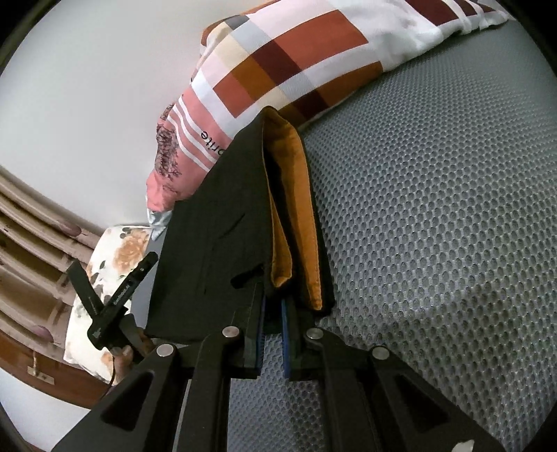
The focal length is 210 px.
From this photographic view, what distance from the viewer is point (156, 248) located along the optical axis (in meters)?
0.507

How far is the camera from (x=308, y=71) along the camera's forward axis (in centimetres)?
16.6

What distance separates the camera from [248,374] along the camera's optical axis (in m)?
0.067

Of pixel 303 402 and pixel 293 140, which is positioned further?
pixel 293 140

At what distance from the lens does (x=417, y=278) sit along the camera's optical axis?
0.328 ft

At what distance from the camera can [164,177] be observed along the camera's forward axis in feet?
1.136

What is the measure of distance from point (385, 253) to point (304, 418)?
0.118 metres

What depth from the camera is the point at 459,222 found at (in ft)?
0.300

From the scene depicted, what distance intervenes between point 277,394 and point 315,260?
99 mm

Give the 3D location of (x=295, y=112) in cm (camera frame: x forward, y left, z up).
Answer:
(20.3, -1.9, 13.2)

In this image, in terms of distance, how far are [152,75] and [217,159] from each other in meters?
0.282

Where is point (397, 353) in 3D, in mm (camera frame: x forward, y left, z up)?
(90, -65, -64)

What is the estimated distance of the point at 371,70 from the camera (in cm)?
16.1

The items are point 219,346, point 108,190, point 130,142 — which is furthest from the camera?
point 108,190

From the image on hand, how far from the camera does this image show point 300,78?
0.172 metres

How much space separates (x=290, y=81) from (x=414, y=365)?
25.0 cm

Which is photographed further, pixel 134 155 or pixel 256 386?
pixel 134 155

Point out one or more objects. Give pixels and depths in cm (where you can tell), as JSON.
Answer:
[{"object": "patterned blanket", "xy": [296, 70], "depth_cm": 16.7}, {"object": "mesh mattress", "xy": [435, 226]}, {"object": "pants", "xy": [216, 243]}]
